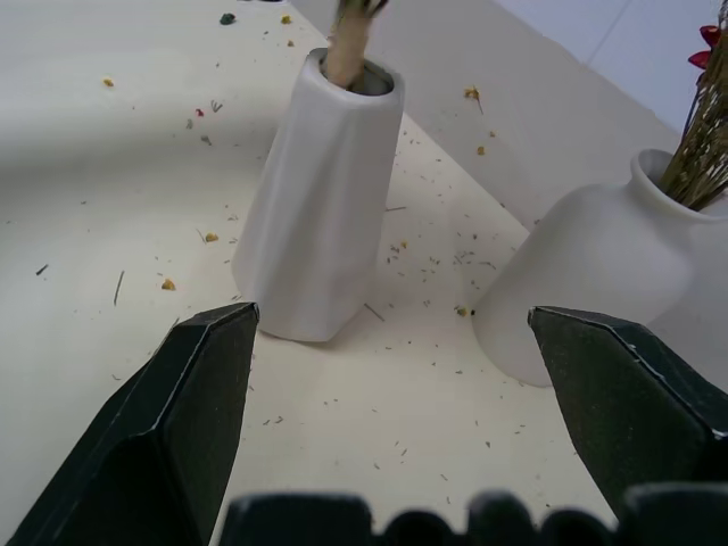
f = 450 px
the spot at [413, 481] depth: 23.1 centimeters.
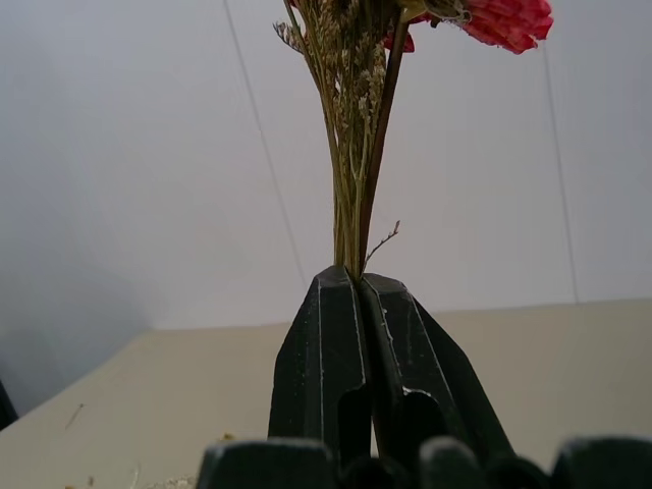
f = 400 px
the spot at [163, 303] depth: 83.2 centimeters.
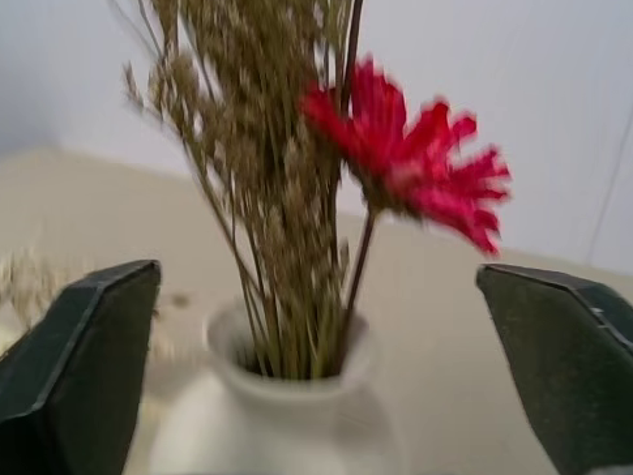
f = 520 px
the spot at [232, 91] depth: 11.4 centimeters.
